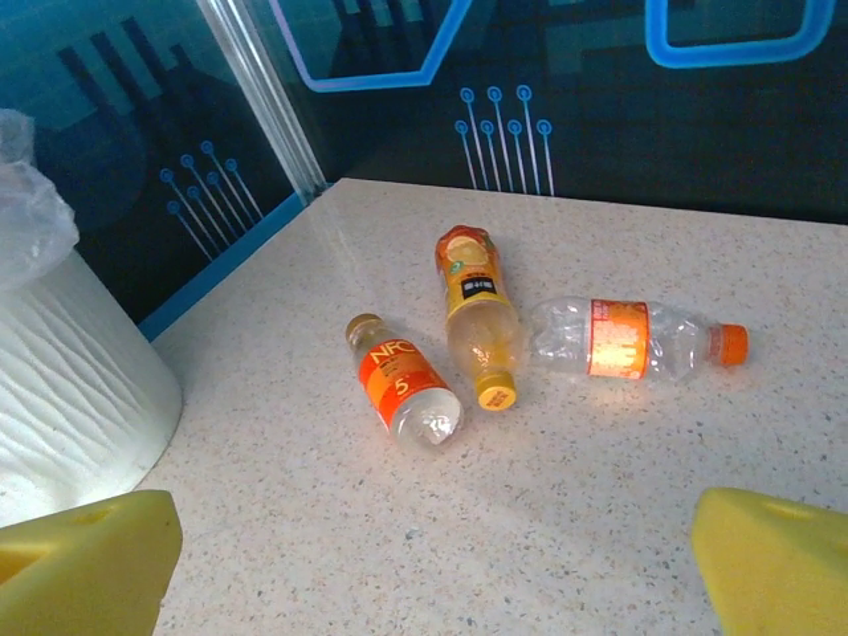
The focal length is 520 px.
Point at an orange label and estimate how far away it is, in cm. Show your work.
Pixel: (619, 323)
Endpoints: (617, 376), (620, 302)
Size in the image = √((620 - 617)² + (376 - 302)²) = 74 px
True size ≈ 5.6 cm
Depth = focal length · true size / size in the image = 520 · 5.6 / 74 = 39.4 cm
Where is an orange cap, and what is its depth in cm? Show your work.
Pixel: (734, 334)
Endpoints: (734, 325), (734, 363)
Size in the image = 363 - 325 = 38 px
True size ≈ 2.8 cm
Depth = focal length · true size / size in the image = 520 · 2.8 / 38 = 38.3 cm
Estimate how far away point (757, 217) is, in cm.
49.6
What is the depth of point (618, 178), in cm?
56.4
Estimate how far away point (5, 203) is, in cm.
34.2
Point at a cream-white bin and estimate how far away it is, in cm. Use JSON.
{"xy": [89, 396], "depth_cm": 42.5}
